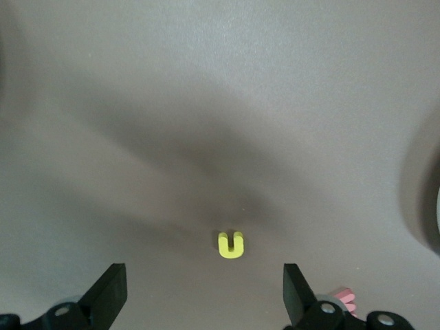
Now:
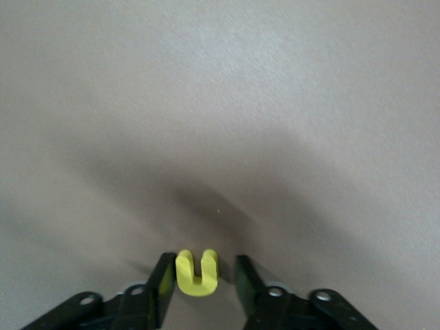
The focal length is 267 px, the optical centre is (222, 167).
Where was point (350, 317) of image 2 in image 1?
on the gripper
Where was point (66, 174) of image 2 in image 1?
[145, 190]
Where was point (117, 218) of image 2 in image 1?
[179, 215]
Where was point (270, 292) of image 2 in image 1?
on the gripper
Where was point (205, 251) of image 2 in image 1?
[235, 233]
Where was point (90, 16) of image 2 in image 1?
[161, 93]
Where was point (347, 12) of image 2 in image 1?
[321, 94]
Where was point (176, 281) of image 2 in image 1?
[216, 249]
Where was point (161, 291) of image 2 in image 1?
on the gripper
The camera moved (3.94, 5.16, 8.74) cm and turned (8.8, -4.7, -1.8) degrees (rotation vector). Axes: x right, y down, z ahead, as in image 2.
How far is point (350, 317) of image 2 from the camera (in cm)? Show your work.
Match in image 1: it moves with the camera, so can't triangulate
Depth by eye ~ 9.7 cm
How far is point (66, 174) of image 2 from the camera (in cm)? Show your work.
Match in image 1: (145, 190)
Lens distortion: small
With the camera's turn undone = (145, 190) rotated by (-8.8, 4.7, 1.8) degrees = (165, 229)
Shift in x = 165 - 66 = 99 px
Pixels from centre = 165 - 222 = -57 px
Depth = (focal length * move right - pixels from centre * move ahead) / shift = (267 * 3.94 - (-57) * 8.74) / 99 = (1051.98 - (-498.18)) / 99 = 1550.16 / 99 = 15.7 cm
